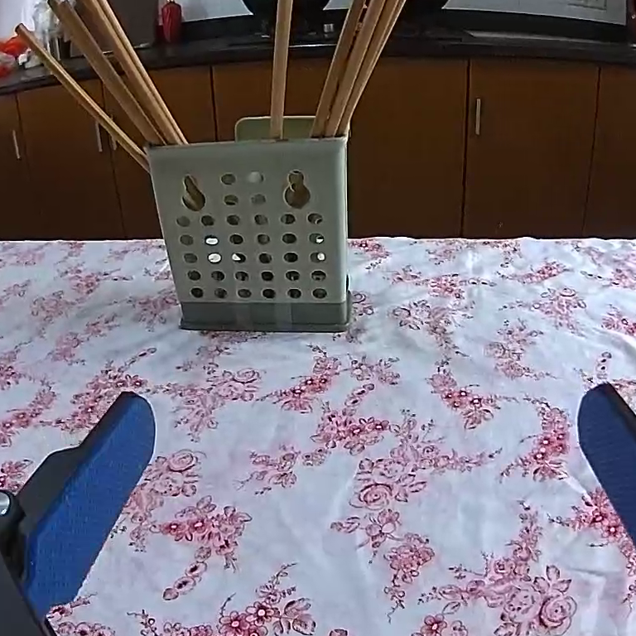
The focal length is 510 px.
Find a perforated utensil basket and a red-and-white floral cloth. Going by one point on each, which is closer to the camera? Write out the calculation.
Perforated utensil basket: at (251, 211), depth ≈ 32.2 cm
Red-and-white floral cloth: at (370, 551), depth ≈ 20.2 cm
Compare the depths: 20.2 < 32.2
Closer to the camera: red-and-white floral cloth
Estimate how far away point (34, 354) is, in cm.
32.3
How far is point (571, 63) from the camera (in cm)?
135.5
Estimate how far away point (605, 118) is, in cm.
141.9
